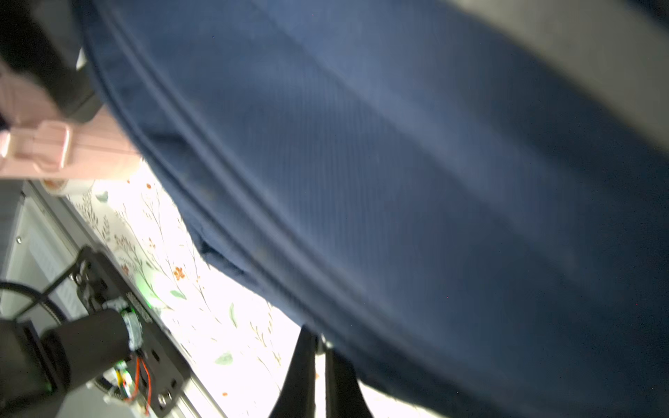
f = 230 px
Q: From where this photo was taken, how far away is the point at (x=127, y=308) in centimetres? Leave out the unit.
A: 26.5
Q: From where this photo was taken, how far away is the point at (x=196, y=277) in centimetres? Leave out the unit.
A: 23.8
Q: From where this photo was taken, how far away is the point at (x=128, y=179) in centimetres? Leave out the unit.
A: 27.2
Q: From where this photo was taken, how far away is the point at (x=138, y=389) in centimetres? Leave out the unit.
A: 26.4
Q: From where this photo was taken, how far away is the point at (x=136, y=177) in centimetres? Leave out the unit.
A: 26.7
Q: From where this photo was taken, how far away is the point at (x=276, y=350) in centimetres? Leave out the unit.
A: 20.6
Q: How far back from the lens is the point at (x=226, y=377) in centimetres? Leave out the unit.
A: 22.9
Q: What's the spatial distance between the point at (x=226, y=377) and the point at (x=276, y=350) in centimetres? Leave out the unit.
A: 7.0
